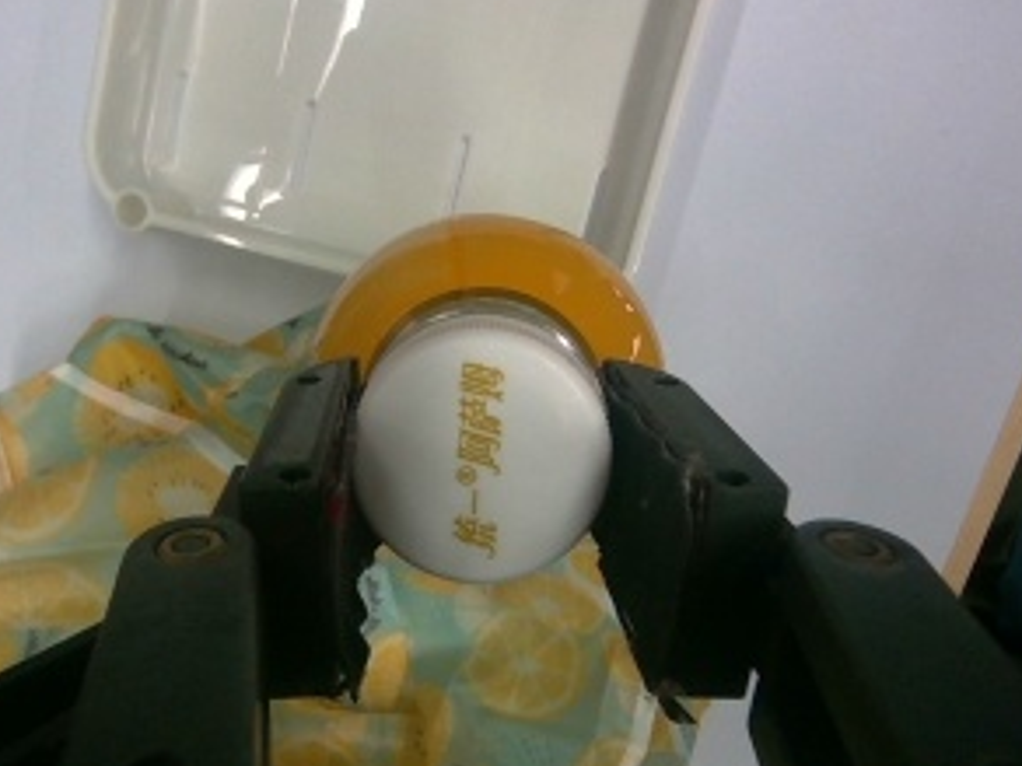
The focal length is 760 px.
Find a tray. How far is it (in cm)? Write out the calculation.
Location: (194, 204)
Endpoints: (92, 125), (614, 125)
Size in pixels = 614 - 92 = 522 px
Physical size ≈ 19.6 cm
Distance from the camera = focal length × physical size / size in pixels = 760 × 19.6 / 522 = 28.5 cm
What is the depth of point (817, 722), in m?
0.065
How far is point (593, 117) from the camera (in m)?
0.288
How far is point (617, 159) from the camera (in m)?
0.288
